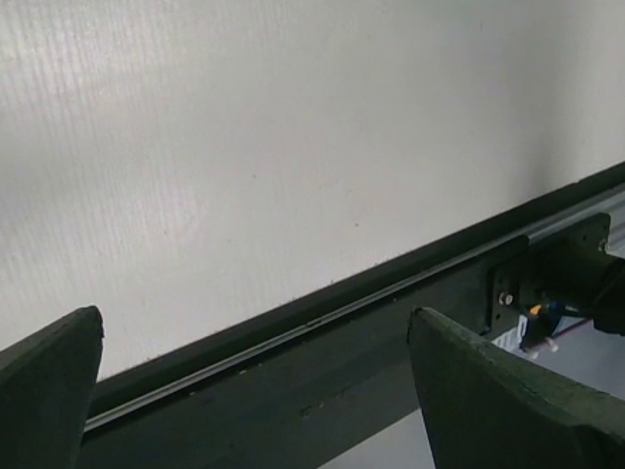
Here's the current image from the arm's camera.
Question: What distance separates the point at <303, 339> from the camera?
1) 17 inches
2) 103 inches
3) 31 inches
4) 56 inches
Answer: 1

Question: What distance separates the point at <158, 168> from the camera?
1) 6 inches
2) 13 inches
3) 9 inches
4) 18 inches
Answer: 2

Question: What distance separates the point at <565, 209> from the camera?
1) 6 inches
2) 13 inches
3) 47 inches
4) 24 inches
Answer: 4

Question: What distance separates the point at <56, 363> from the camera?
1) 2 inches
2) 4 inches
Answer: 2

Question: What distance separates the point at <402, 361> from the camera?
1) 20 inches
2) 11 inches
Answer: 1

